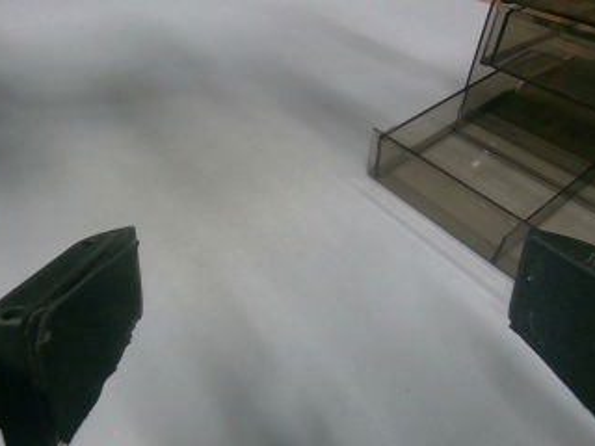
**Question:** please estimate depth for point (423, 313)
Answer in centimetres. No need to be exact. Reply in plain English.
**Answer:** Looks like 16cm.

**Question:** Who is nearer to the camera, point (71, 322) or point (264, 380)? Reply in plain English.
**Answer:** It's point (71, 322).

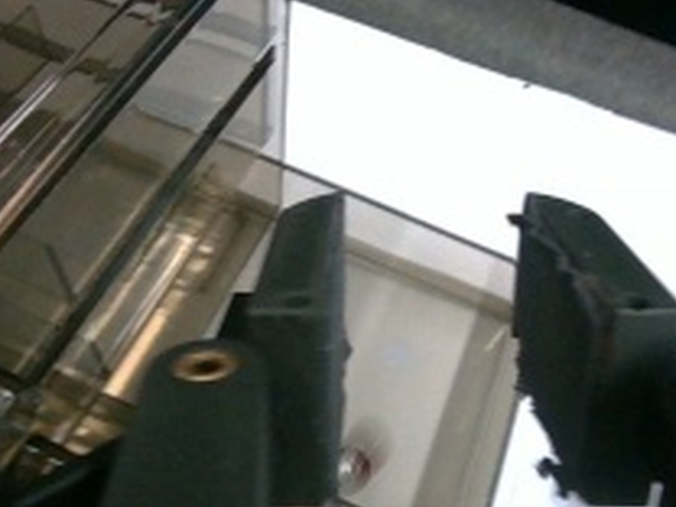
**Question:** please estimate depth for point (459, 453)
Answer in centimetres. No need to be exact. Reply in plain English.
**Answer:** Looks like 19cm.

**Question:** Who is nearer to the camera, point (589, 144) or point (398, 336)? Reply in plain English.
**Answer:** It's point (398, 336).

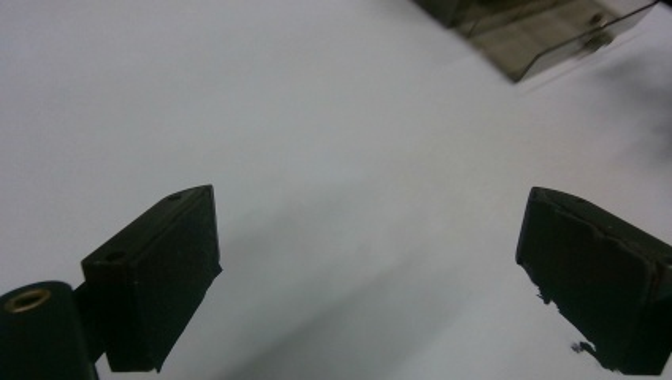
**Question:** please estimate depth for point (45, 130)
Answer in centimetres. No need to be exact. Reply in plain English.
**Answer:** Looks like 20cm.

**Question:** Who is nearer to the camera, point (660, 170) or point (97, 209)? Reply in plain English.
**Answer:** It's point (97, 209).

